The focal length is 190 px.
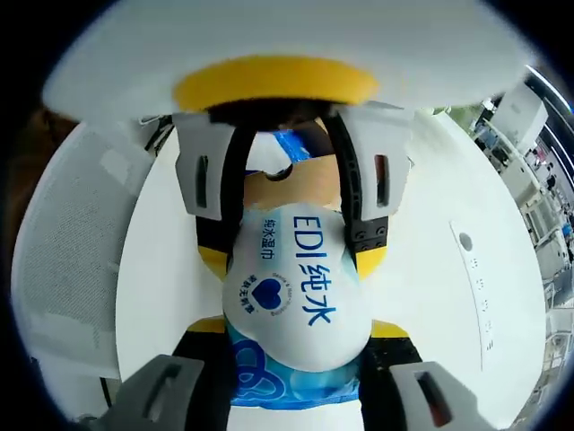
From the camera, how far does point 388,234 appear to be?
0.804ft

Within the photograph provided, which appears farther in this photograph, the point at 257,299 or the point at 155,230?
the point at 155,230

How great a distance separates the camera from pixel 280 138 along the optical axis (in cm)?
23.5

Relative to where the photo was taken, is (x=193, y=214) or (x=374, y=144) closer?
(x=374, y=144)

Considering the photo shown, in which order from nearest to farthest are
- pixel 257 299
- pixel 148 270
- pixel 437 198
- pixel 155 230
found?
pixel 257 299 < pixel 148 270 < pixel 155 230 < pixel 437 198

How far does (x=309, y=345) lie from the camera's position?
0.068 metres

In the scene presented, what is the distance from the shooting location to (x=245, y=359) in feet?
0.226

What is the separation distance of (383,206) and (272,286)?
2.54 inches

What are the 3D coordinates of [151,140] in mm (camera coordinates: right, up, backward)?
(-1721, 1063, -1537)

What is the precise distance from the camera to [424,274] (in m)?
0.218

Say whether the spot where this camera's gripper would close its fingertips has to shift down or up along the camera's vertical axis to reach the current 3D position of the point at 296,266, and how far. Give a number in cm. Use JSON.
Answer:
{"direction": "up", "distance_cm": 3.8}

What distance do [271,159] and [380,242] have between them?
0.493 ft

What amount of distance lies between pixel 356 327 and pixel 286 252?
50 millimetres

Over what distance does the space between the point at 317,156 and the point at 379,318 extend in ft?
0.711

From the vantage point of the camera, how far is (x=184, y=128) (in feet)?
0.202

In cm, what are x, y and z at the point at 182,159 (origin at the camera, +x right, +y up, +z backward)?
(-5.4, 3.4, -7.3)

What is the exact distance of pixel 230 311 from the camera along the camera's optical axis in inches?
3.16

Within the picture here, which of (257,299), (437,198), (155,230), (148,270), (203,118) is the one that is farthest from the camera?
(437,198)

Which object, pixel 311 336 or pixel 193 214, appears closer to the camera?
pixel 311 336

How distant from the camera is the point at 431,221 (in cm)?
26.4

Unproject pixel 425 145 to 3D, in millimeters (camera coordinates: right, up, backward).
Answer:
(346, 230, -388)

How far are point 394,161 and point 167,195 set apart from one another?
1.059ft

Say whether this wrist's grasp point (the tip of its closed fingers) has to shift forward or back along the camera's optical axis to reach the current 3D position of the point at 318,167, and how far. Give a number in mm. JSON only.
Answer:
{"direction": "forward", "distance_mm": 58}

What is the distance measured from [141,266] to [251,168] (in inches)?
8.25

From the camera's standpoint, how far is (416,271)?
220 millimetres

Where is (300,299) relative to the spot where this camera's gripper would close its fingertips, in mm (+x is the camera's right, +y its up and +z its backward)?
(-10, 25, 48)

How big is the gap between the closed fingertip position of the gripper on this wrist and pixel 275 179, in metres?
0.121
